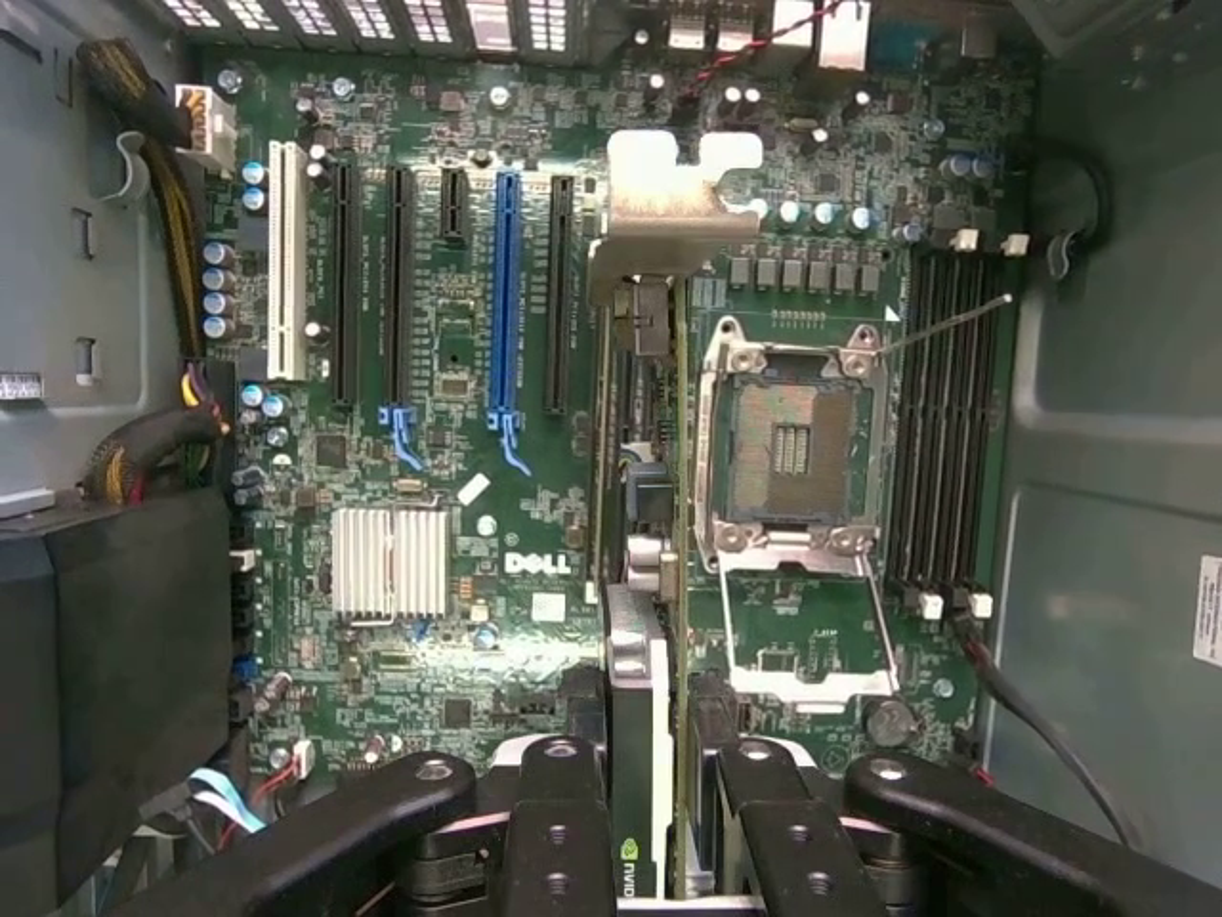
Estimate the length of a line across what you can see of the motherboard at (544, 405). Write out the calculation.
Actual span ≈ 30.6 cm
Edge pixels: (244, 407), (1006, 402)
Span in pixels = √((1006 - 244)² + (407 - 402)²) = 762 px
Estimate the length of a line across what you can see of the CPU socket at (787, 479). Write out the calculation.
Actual span ≈ 8.6 cm
Edge pixels: (783, 562), (795, 347)
Span in pixels = √((795 - 783)² + (562 - 347)²) = 215 px
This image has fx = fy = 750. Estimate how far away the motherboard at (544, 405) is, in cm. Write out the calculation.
Depth = focal length · actual span / span in pixels = 750 · 30.6 / 762 = 30.1 cm
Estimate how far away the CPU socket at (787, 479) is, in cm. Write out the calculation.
Depth = focal length · actual span / span in pixels = 750 · 8.6 / 215 = 30.0 cm
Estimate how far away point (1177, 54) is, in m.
0.231
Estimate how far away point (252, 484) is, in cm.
29.3
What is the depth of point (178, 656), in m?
0.239
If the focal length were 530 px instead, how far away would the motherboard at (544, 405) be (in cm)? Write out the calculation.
Depth = focal length · actual span / span in pixels = 530 · 30.6 / 762 = 21.3 cm
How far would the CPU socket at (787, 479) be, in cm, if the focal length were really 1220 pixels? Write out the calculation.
Depth = focal length · actual span / span in pixels = 1220 · 8.6 / 215 = 48.8 cm
